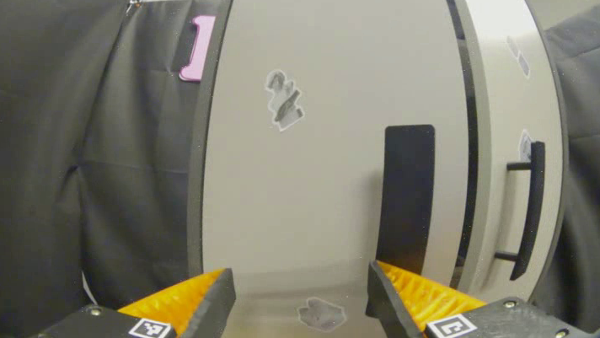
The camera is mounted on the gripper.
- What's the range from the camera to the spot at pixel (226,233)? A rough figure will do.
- Approx. 11 inches.
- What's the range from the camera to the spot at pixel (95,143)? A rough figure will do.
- Approx. 30 inches.
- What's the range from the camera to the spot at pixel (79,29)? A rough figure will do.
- Approx. 25 inches.
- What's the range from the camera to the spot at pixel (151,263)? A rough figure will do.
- Approx. 31 inches.
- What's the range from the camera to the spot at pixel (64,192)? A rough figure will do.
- Approx. 26 inches.
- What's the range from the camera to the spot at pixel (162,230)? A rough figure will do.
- Approx. 32 inches.
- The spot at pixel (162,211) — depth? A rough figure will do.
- Approx. 33 inches.
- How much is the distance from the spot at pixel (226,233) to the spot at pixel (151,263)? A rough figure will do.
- Approx. 29 inches.
